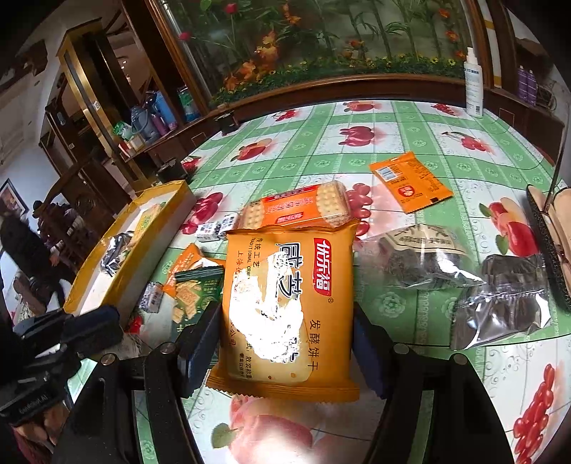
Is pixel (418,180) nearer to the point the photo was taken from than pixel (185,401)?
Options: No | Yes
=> No
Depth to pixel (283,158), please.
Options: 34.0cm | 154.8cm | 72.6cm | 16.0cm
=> 34.0cm
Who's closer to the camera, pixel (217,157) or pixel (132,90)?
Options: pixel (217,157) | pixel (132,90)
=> pixel (217,157)
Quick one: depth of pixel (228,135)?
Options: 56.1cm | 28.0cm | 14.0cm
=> 56.1cm
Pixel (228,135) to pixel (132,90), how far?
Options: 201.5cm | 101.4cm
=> 201.5cm
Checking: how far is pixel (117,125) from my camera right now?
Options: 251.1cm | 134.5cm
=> 134.5cm
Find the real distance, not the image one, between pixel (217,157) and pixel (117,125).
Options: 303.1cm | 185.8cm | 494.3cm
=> 185.8cm
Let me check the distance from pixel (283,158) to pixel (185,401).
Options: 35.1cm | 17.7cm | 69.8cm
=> 35.1cm
